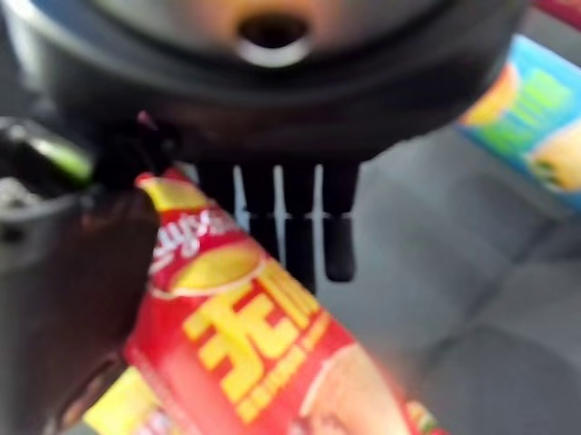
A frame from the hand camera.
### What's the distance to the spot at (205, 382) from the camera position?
0.069 m from the camera.

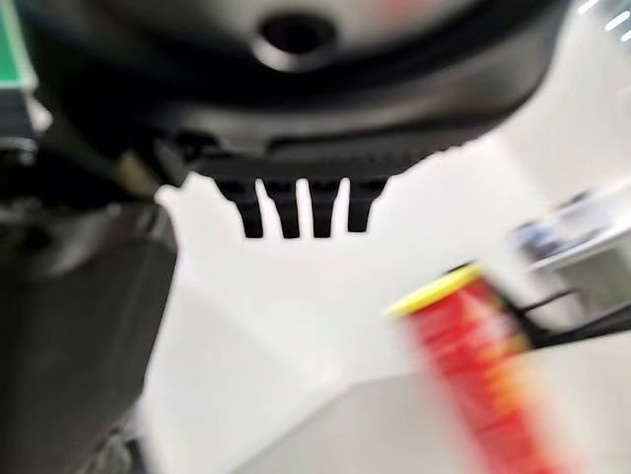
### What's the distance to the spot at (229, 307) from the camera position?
0.740 m from the camera.

